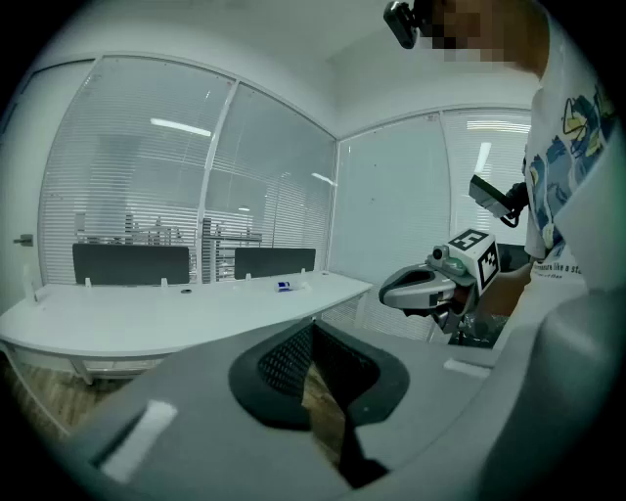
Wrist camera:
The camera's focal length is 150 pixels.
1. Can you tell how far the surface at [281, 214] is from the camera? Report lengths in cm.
120.8
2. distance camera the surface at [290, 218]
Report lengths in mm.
1270
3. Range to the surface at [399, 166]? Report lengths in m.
1.086
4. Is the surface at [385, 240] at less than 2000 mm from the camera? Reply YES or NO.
YES.
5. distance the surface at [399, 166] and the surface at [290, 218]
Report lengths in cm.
106.8
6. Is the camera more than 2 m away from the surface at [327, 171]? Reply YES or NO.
NO.
